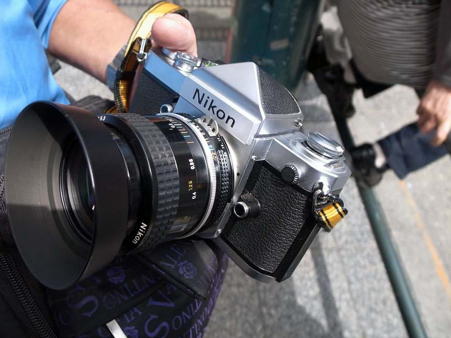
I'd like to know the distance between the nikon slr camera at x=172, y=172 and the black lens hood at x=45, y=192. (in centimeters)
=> 6.1 cm
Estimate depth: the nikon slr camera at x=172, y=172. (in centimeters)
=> 26.4 cm
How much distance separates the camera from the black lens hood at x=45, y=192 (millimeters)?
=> 267 mm
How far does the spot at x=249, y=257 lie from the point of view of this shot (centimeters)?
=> 29.8 cm
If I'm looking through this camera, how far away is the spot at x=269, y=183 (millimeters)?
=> 284 mm
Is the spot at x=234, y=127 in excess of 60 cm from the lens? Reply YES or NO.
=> NO
